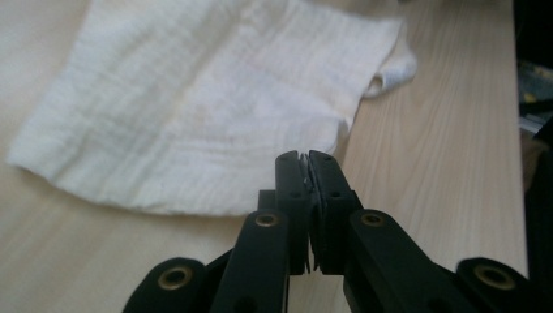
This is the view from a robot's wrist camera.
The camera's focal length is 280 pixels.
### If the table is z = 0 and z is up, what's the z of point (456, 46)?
0.0cm.

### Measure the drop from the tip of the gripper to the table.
3.2cm.

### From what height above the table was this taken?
13.2cm.

